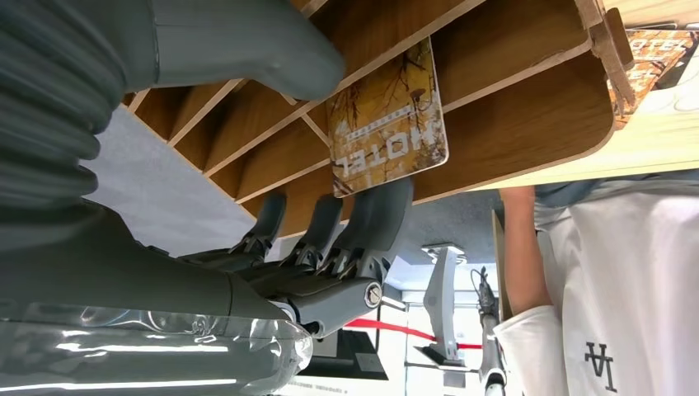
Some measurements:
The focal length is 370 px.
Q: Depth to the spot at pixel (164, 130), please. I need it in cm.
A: 20.3cm
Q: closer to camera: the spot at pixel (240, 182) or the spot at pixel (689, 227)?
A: the spot at pixel (240, 182)
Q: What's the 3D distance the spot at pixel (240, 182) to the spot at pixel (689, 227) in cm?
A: 76.0cm
